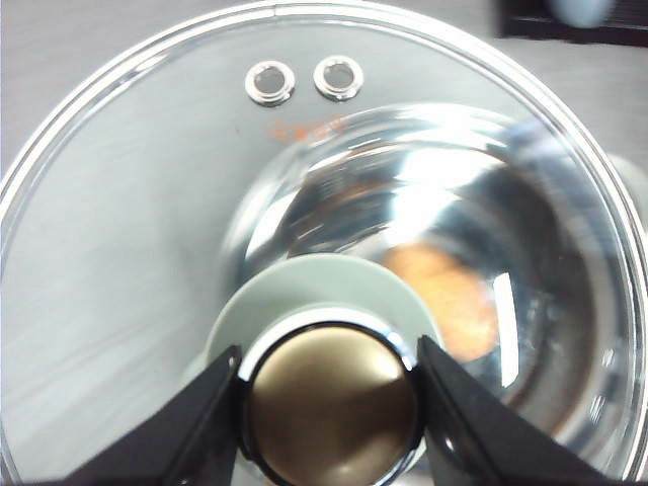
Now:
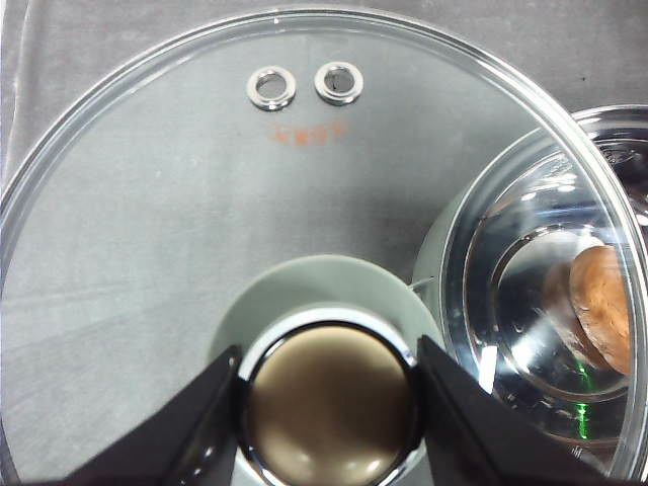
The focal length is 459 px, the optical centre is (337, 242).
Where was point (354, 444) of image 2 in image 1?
moved
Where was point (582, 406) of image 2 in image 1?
hidden
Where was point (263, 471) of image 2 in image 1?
moved
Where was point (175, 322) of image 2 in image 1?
[23, 444]
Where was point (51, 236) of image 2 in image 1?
out of view
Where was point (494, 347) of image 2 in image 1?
hidden
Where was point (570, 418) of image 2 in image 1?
hidden
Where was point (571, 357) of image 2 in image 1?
hidden
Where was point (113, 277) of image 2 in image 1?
out of view
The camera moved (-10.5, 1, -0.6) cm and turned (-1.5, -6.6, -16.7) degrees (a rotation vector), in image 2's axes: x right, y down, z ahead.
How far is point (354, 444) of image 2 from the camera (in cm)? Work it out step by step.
Match in image 1: it moved, so can't triangulate
Depth by eye ~ 10.3 cm
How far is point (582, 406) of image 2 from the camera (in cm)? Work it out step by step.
Match in image 1: hidden, so can't triangulate
Depth by eye ~ 34.6 cm
